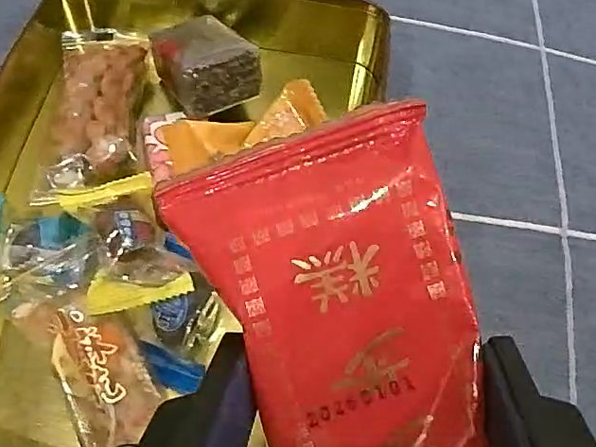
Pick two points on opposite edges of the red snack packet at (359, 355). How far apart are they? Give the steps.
Actual size ≈ 4.3 cm
Opposite edges: (256, 391), (475, 316)
Apparent size = √((475 − 256)² + (391 − 316)²) = 231 px
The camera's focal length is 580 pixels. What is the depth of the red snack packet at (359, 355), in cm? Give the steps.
Distance = focal length × actual size ÷ apparent size = 580 × 4.3 ÷ 231 = 10.8 cm
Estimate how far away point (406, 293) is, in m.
0.105
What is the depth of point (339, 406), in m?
0.102
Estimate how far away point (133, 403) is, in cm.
19.9
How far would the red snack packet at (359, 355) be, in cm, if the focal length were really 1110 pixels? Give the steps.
Distance = focal length × actual size ÷ apparent size = 1110 × 4.3 ÷ 231 = 20.7 cm
